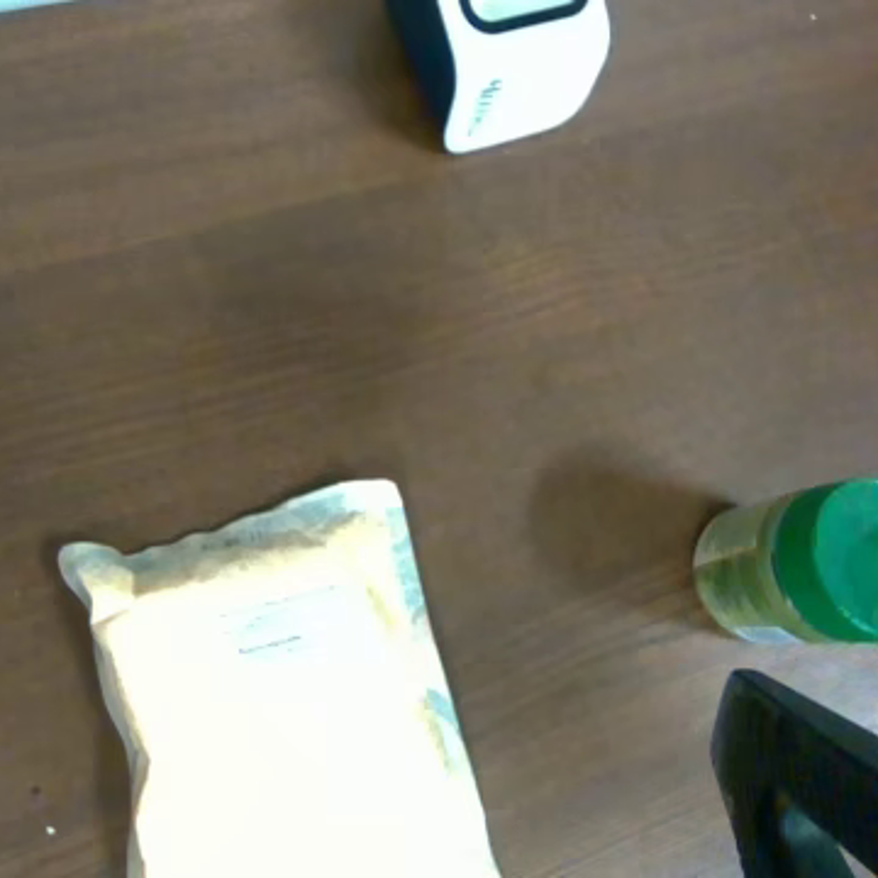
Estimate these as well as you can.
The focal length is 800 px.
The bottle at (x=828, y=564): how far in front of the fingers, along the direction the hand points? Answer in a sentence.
Along the gripper's pointing direction, the bottle at (x=828, y=564) lies ahead of the fingertips by 18.3 cm.
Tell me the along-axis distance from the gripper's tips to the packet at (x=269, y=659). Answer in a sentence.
Projected onto the approach axis, the distance from the fingertips to the packet at (x=269, y=659) comes to 18.1 cm.
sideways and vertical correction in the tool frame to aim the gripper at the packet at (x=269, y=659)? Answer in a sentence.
The in-plane displacement from the gripper axis to the packet at (x=269, y=659) amounts to 2.4 cm to the left and 15.1 cm down.
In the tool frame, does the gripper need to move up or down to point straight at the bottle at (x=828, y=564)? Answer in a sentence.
To aim directly at the bottle at (x=828, y=564), the end effector must shift, in its own frame, down.
